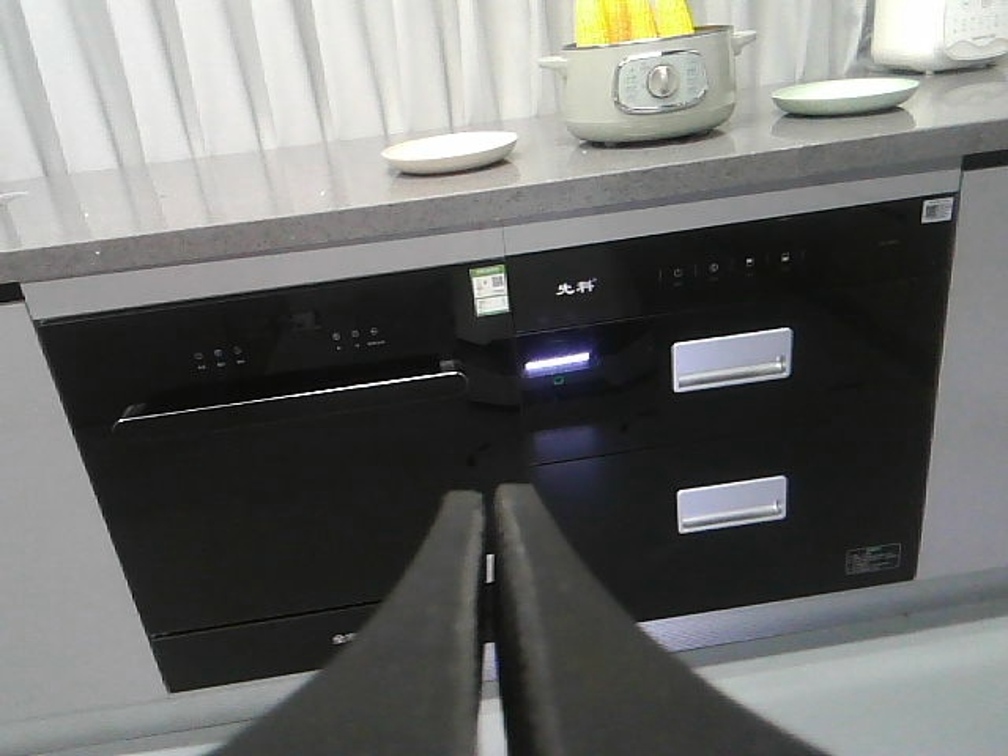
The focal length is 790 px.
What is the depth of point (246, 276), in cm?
96.9
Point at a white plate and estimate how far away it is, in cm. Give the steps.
Position in the image: (481, 145)
Opposite edges: (389, 161), (513, 143)
Apparent size = sqrt((513 - 389)^2 + (161 - 143)^2) = 125 px
Physical size ≈ 17.0 cm
Distance = focal length * physical size / apparent size = 790 * 17.0 / 125 = 107.4 cm
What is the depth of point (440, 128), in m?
1.533
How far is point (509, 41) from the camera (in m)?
1.487
